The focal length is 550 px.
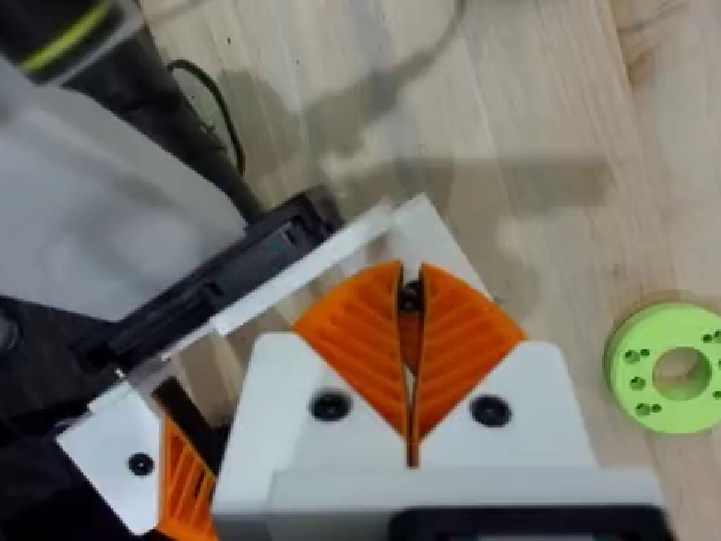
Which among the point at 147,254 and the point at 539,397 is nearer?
the point at 539,397

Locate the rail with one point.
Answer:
(230, 278)

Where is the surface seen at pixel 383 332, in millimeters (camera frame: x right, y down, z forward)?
(7, 18, 163)

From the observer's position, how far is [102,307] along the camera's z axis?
0.171m

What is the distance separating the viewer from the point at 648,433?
38.5cm

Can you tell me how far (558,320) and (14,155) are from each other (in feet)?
1.090

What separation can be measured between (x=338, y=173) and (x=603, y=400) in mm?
244

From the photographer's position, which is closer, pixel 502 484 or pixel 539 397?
pixel 502 484

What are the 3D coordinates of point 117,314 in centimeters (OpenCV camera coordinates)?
(-7.6, 1.4, 17.8)

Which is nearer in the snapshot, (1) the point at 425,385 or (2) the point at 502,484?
(2) the point at 502,484

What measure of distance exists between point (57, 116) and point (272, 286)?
0.257ft

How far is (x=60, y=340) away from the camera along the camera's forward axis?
1474mm

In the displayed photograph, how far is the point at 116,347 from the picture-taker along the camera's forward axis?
0.191 metres

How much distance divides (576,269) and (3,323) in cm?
147.8

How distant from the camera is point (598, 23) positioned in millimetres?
330

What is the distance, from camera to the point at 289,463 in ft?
0.380

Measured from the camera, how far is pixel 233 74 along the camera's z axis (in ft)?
1.190

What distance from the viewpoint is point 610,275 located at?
36.2cm
